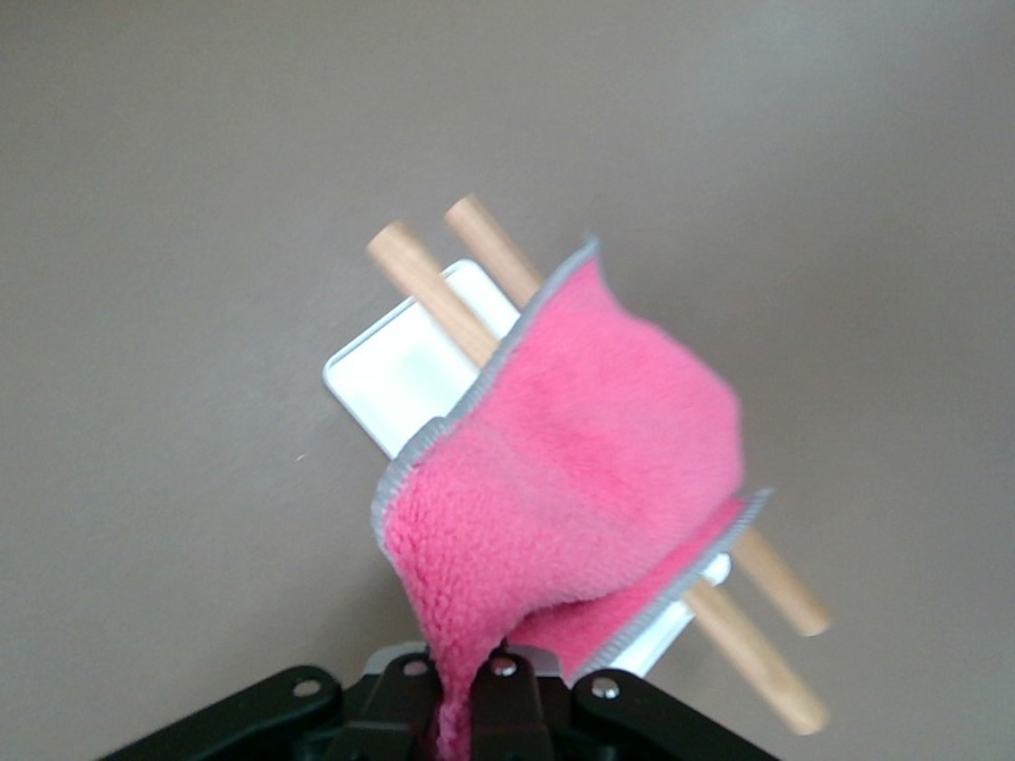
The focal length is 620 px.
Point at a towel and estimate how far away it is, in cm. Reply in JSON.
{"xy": [579, 460], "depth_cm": 17.9}
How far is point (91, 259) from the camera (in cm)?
30.0
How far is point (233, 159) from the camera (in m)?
0.326
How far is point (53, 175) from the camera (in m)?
0.302
